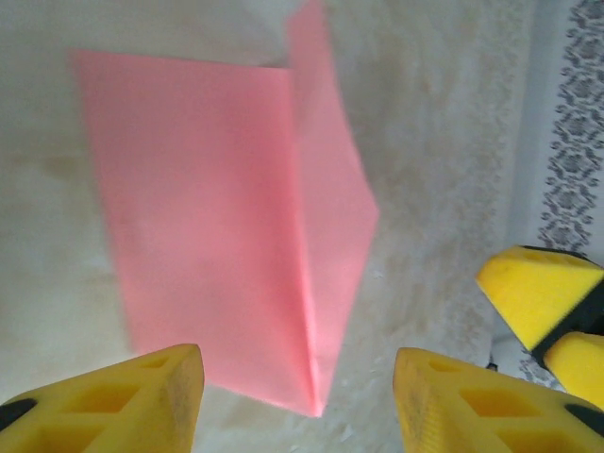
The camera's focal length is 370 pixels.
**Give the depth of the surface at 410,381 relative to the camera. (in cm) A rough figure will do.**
8 centimeters.

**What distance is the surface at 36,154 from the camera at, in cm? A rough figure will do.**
10 centimeters.

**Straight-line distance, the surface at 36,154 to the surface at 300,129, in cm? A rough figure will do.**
12 centimeters.

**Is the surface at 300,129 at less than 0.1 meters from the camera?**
No.

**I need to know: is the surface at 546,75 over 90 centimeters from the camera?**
No.

